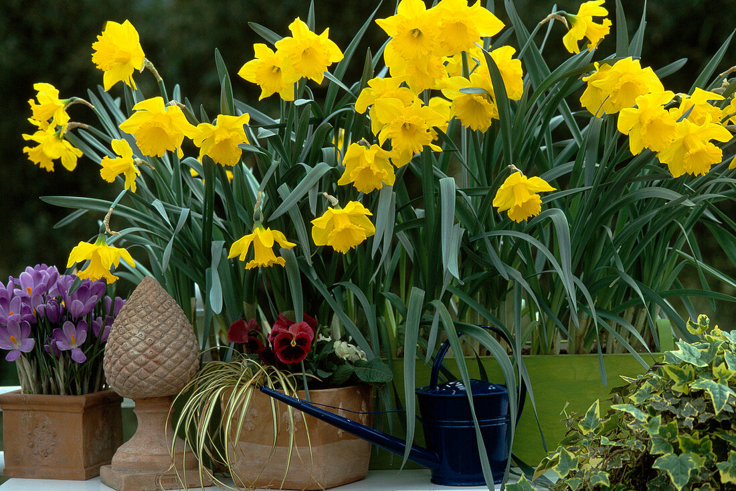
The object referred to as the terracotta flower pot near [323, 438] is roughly 18cm long.
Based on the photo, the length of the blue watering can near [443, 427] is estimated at 31cm.
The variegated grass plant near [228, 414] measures 18cm across.
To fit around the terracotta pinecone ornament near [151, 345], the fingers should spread 14cm.
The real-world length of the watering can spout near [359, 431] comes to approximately 23cm.
